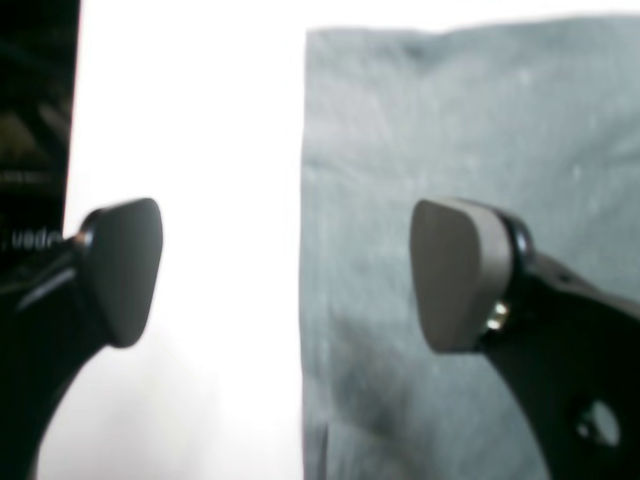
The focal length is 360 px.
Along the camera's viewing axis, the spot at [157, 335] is 9in out.
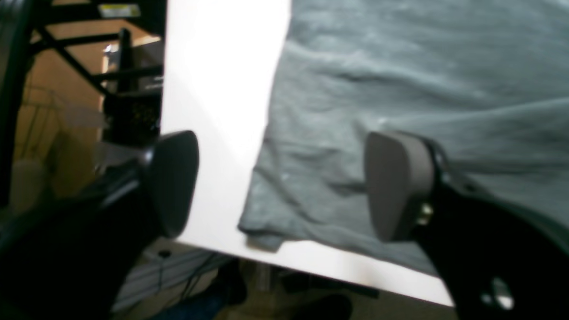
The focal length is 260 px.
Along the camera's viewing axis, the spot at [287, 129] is 9in out.
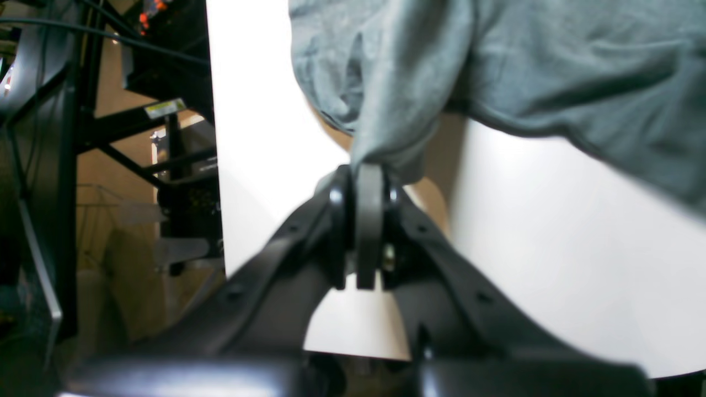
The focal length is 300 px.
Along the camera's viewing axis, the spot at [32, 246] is 16in out.
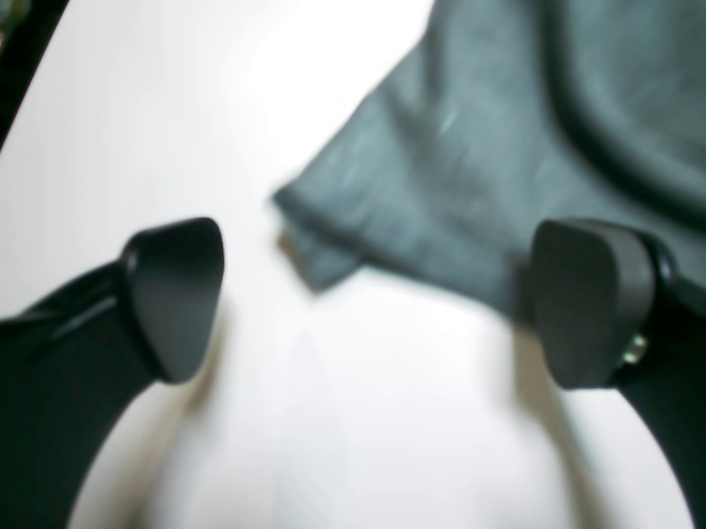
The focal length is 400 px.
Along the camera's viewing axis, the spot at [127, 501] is 6in out.
